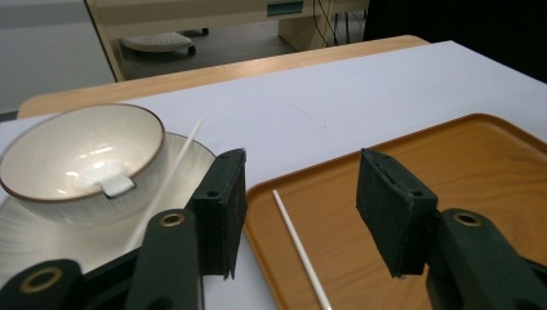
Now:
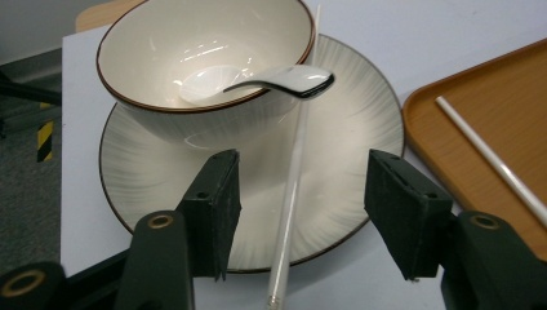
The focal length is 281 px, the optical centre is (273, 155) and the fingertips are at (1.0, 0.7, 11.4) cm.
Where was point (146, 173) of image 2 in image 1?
[35, 251]
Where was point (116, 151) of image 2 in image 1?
[5, 234]
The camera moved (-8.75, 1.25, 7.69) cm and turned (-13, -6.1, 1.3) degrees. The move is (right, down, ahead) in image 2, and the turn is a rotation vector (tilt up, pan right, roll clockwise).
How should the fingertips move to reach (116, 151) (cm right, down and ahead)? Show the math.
Same point in image 1: (5, 234)
Lens distortion: small
Corrected for the turn = (5, 234) rotated by (13, 6.1, -1.3) degrees = (66, 169)
Parallax in x = 66 - 116 = -50 px
Pixels from centre = 66 - 273 = -207 px
Depth = (focal length × move right - pixels from centre × move ahead) / parallax = (281 × (-8.75) - (-207) × 7.69) / (-50) = (-2458.75 - (-1591.83)) / (-50) = -866.92 / (-50) = 17.3 cm
Right of the camera = (x - centre x) × depth / focal length = (116 - 273) × 17.3 / 281 = -9.7 cm
Down from the camera = (y - centre y) × depth / focal length = (151 - 155) × 17.3 / 281 = -0.2 cm
Offset = (right, down, depth) - fingertips = (-9.7, -0.2, 17.3) - (1.0, 0.7, 11.4) = (-10.7, -0.9, 5.9) cm
Between the fingers? no
